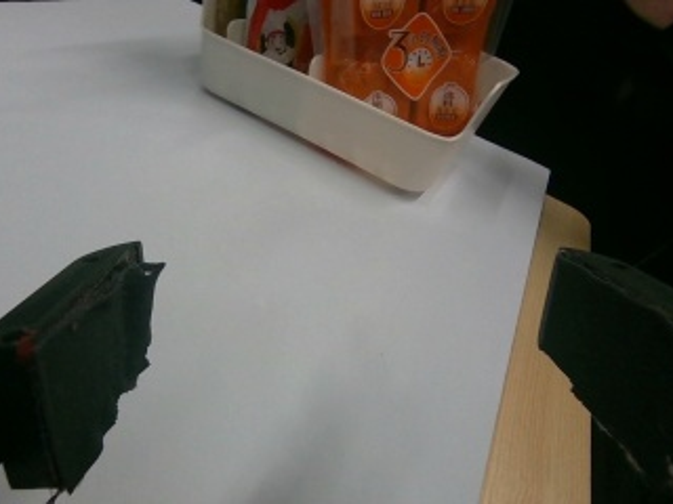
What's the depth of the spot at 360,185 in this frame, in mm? About 340 mm from the camera.
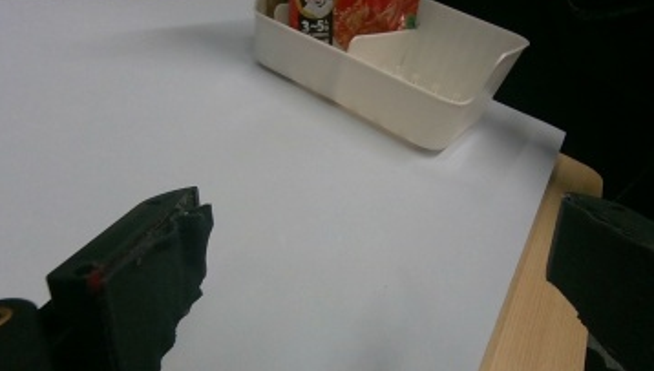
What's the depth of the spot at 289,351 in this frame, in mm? About 170 mm from the camera.
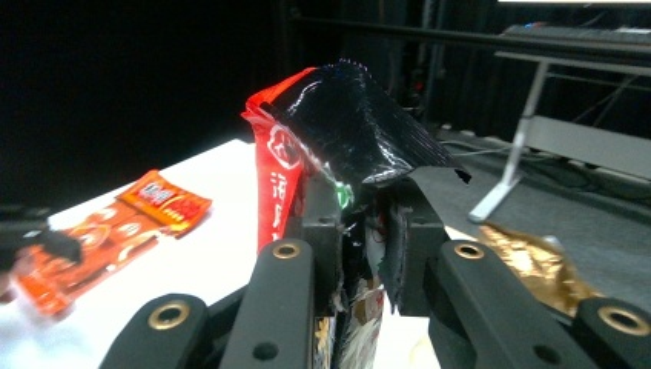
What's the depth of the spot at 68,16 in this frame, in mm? About 930 mm from the camera.
